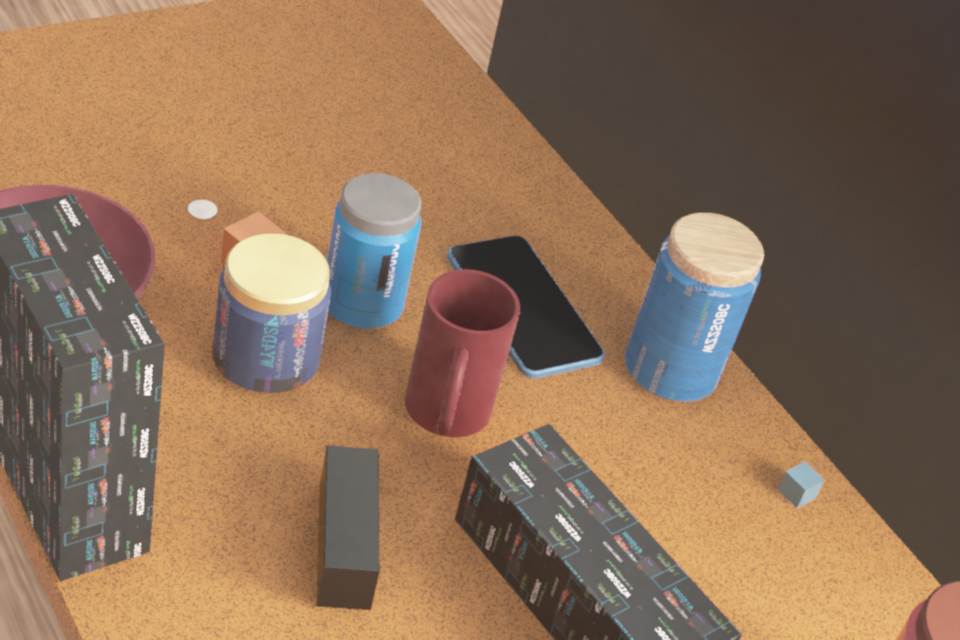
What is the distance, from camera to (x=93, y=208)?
4.116ft

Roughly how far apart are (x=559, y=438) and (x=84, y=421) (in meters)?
0.34

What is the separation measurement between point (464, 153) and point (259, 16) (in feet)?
0.87

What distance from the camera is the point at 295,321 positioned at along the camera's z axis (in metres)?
1.15

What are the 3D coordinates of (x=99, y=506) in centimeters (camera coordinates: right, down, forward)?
(-23.9, 11.7, 101.3)

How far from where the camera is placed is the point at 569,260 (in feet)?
4.52

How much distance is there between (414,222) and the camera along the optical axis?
121.3 cm

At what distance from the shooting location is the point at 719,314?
1.21 meters

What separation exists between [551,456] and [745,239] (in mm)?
240

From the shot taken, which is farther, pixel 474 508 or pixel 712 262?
pixel 712 262

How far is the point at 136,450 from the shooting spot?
39.18 inches

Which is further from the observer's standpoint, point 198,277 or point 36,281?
point 198,277

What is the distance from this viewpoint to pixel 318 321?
1.17m

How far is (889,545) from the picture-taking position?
1.20 m

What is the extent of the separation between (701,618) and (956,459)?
0.42 metres

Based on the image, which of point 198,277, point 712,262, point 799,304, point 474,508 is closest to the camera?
point 474,508

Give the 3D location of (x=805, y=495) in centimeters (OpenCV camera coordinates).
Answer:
(24.4, 13.2, 120.6)
